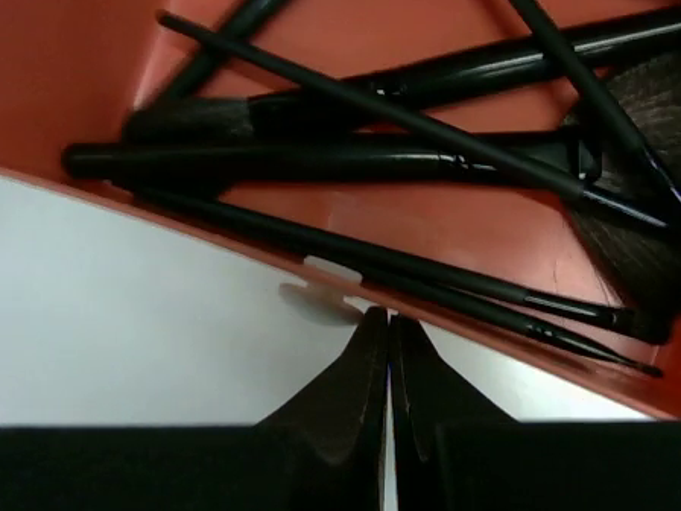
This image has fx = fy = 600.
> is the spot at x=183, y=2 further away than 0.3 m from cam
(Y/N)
N
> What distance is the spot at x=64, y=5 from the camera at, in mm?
That's 169 mm.
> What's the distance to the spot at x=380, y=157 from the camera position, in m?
0.171 m, roughly.
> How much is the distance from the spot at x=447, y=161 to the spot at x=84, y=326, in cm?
I'd say 16.9 cm.
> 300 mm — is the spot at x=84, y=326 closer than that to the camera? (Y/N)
Y
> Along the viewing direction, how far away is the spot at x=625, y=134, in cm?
It's roughly 15.6 cm from the lens.
